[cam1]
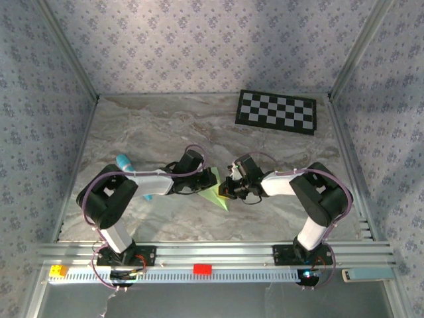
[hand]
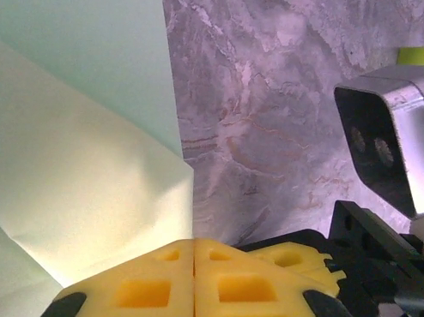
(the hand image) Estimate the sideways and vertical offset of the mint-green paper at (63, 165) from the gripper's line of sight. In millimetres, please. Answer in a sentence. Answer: For a straight-on approach to the mint-green paper at (63, 165), shift the end effector 34 millimeters to the left and 25 millimeters up.
